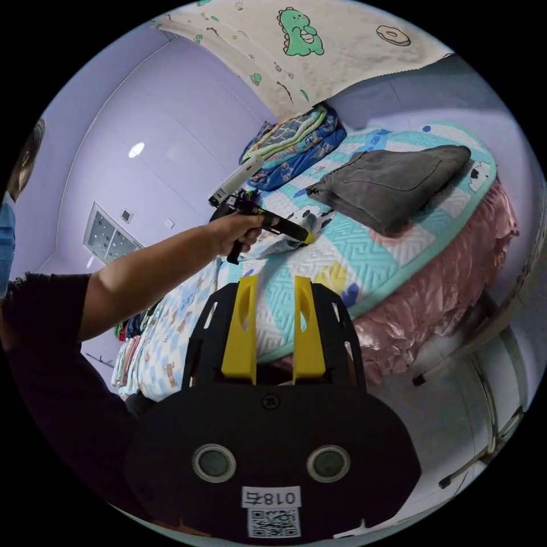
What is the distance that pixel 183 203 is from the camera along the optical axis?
1.412m

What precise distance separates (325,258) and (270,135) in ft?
3.091

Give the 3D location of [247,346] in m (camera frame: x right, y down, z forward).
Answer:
(-0.012, 0.031, 0.069)

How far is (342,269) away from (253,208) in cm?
19.1

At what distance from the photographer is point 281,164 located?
65.0 centimetres

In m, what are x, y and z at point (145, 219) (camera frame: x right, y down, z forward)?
(-1.474, -0.671, 1.414)

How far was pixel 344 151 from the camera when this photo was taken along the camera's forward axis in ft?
1.724

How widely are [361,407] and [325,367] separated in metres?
0.023

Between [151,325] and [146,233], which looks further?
[146,233]

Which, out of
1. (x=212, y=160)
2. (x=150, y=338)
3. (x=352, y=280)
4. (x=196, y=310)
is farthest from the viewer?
(x=212, y=160)

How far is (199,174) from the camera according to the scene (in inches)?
50.12

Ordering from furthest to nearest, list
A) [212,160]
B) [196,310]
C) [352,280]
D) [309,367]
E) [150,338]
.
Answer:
[212,160] → [150,338] → [196,310] → [352,280] → [309,367]

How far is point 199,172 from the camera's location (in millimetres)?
1269

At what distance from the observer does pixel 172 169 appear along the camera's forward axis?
46.31 inches

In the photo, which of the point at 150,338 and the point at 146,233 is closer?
the point at 150,338

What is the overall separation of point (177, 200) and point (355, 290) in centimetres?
182.1

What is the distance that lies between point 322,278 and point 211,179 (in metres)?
1.605

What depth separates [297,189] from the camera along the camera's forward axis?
0.581 m

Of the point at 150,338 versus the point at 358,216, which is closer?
the point at 358,216

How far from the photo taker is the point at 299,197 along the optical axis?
0.520 meters

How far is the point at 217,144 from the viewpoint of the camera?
1.143 meters

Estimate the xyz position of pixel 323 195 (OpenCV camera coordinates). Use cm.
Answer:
(13.5, -22.9, 39.9)

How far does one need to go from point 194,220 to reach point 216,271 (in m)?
1.336
